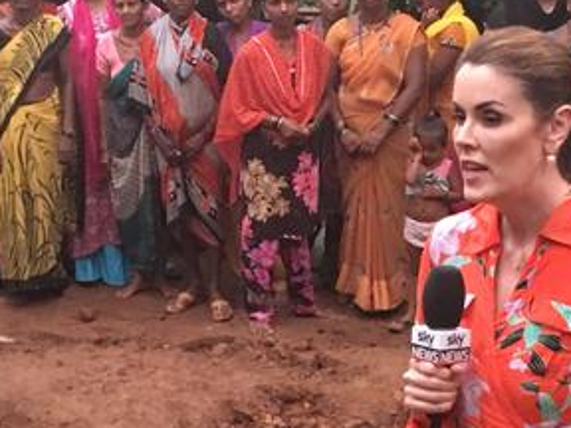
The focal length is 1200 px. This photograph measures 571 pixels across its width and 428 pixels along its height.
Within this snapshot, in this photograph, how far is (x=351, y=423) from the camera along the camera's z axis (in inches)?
189

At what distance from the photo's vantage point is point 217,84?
5989 mm

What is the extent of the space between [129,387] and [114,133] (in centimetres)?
159

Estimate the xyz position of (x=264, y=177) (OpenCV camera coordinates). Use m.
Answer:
(-0.10, -0.18, 5.83)

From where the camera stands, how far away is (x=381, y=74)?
5.76 m

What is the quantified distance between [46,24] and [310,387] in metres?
2.27

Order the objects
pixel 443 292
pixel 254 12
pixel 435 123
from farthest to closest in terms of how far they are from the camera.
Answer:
pixel 254 12 > pixel 435 123 > pixel 443 292

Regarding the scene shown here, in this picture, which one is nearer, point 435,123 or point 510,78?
point 510,78

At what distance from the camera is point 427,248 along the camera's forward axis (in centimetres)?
206

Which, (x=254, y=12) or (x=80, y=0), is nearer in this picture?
(x=80, y=0)

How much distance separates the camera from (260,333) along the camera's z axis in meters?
5.80

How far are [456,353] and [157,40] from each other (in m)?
4.28

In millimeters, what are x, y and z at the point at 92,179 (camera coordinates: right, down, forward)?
(-1029, -185, 6356)

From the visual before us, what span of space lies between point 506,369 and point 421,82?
158 inches

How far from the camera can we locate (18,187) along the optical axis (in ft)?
19.9

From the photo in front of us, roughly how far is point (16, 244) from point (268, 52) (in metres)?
1.66

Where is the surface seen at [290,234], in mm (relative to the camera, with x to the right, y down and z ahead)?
(24, 102, 5898)

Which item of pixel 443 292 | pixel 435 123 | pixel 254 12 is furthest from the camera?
pixel 254 12

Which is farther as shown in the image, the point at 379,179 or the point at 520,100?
the point at 379,179

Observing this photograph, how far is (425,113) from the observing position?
5.92 metres

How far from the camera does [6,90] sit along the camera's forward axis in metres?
6.01

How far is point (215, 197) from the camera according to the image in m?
6.13

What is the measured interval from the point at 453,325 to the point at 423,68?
404cm
